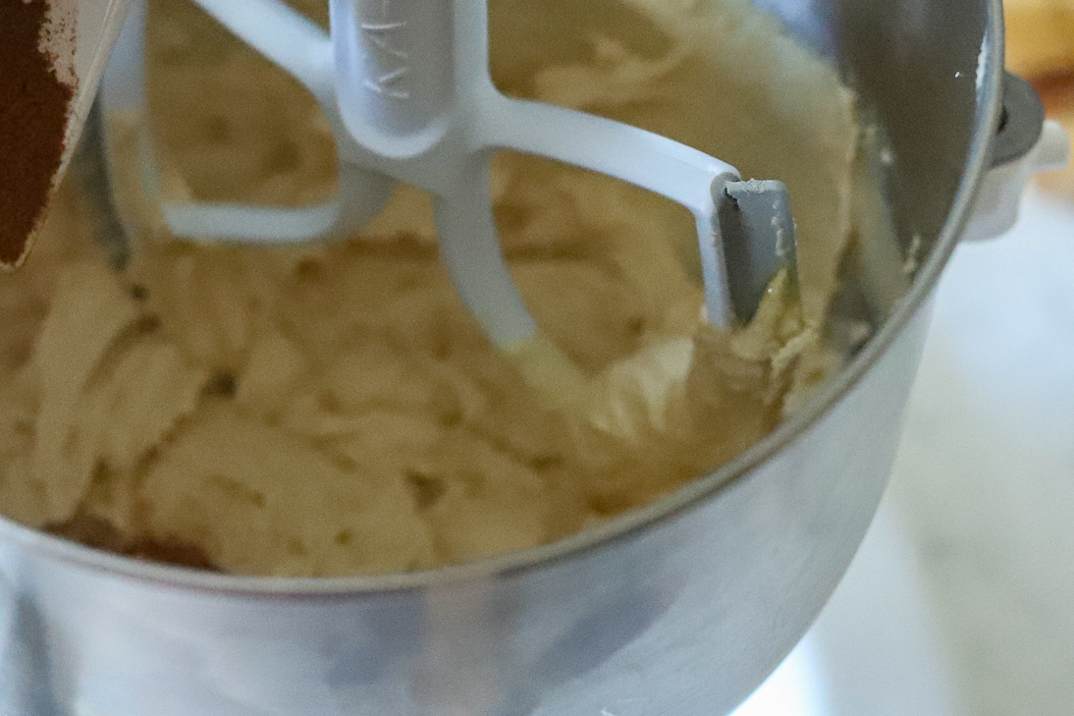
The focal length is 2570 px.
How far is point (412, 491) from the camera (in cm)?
54.7
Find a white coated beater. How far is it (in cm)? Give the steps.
Position in the image: (441, 126)
Edge pixels: (139, 23), (790, 264)
Apparent size = √((790 - 139)² + (264 - 23)²) = 694 px
Actual size ≈ 13.9 cm
Distance = focal length × actual size / apparent size = 2570 × 13.9 / 694 = 51.5 cm
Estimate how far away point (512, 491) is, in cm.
54.8
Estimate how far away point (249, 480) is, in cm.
55.0
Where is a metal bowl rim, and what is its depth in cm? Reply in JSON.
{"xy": [684, 489], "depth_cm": 37.5}
